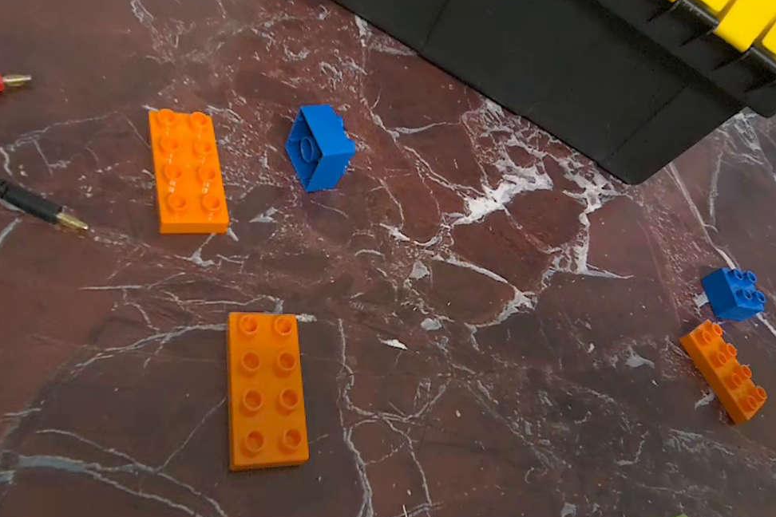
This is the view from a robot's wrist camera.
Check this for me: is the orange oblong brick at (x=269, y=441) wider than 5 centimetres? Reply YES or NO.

NO

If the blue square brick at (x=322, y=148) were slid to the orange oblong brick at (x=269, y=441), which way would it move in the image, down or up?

down

